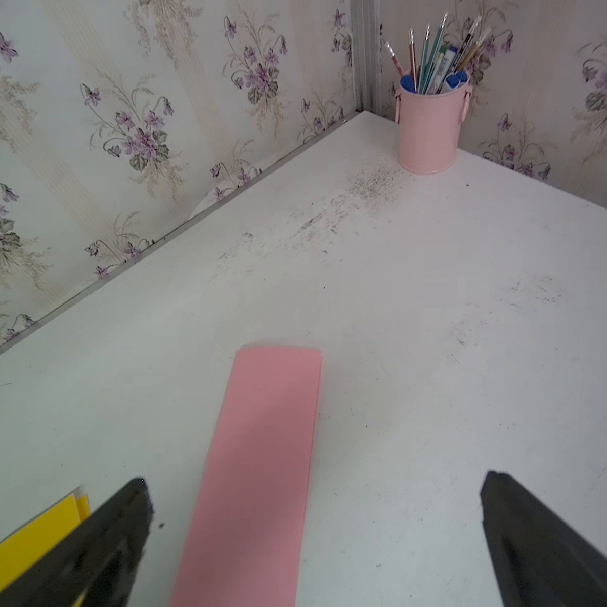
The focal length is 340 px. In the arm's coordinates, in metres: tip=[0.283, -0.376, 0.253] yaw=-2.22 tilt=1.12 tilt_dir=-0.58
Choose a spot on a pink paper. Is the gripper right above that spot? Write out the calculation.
Pink paper: at (241, 555)
Going straight down, the gripper lands at: (366, 548)
Offset right in the image ≈ -0.110 m
Offset up in the image ≈ -0.003 m
Image right, in the arm's axes = (cos(yaw), sin(yaw)) = (cos(-2.22), sin(-2.22)) = (-0.605, -0.797)
Image up, in the arm's axes = (-sin(yaw), cos(yaw)) = (0.797, -0.605)
Move = offset right × image right + offset up × image up = -0.110 × (-0.605, -0.797) + (-0.003) × (0.797, -0.605) = (0.064, 0.089) m
New position = tip + move = (0.283, -0.376) + (0.064, 0.089) = (0.347, -0.287) m
Distance to move = √(0.064² + 0.089²) = 0.110 m
Lined up (within 0.02 m)? 0.110 ≥ 0.02, so no
